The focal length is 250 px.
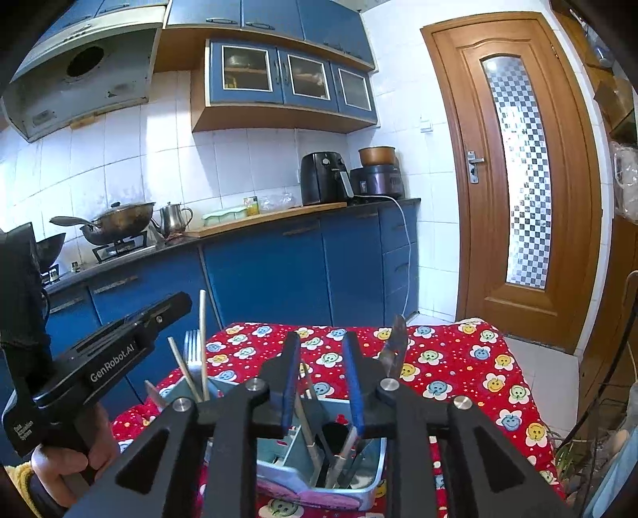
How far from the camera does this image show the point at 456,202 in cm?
118.4

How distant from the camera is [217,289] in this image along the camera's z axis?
0.72m

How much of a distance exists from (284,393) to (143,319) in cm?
10.4

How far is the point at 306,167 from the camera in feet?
3.89

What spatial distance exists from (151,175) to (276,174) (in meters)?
0.70

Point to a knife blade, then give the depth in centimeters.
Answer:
(395, 351), 14.1 centimeters

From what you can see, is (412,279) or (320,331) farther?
(412,279)

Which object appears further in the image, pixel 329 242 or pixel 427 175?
pixel 427 175

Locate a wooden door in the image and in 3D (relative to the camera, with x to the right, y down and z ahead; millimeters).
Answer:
(518, 179), at (1009, -492, 858)

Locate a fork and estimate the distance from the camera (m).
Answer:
(192, 351), 0.212 m

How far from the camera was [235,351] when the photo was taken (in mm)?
430

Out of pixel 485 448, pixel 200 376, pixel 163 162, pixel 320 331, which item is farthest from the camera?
pixel 163 162

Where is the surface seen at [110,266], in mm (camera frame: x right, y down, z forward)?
(-572, -29, 484)

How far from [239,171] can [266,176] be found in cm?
16.3

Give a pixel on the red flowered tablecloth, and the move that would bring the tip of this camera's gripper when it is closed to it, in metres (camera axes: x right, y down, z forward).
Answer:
(451,367), offset (0.192, 0.096, 0.176)

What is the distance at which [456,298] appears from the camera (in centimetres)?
135.5

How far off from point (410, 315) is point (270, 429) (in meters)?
1.62

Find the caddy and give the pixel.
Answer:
(375, 474)

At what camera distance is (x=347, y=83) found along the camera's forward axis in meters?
1.14

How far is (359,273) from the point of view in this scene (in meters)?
1.14

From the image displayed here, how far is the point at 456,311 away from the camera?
1.37 meters

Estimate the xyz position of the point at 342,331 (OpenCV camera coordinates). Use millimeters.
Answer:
(42, 103, 454)
